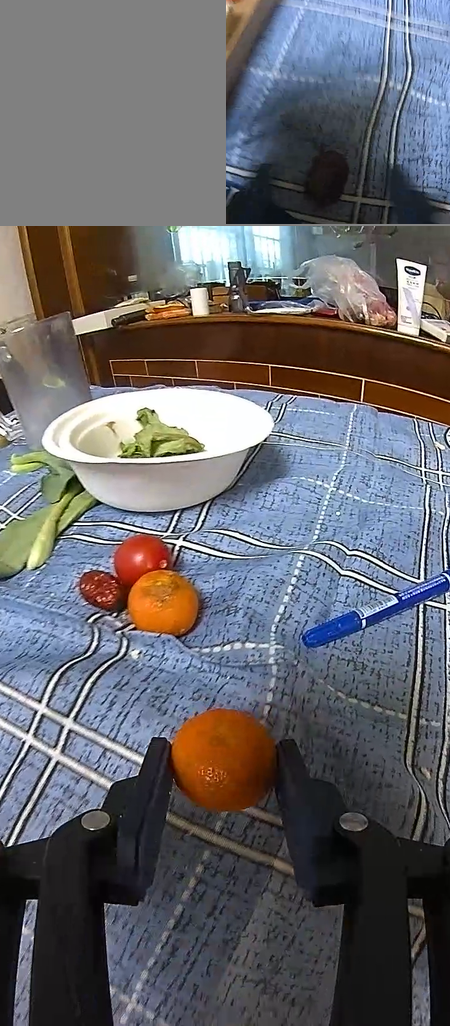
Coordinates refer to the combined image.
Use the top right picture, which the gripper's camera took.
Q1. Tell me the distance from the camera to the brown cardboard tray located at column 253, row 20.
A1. ~140 millimetres

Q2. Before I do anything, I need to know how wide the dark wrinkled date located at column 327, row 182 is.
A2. ~20 millimetres

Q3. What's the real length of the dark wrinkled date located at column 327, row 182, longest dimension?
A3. ~29 millimetres

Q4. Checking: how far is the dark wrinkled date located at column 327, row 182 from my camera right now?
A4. ~114 millimetres

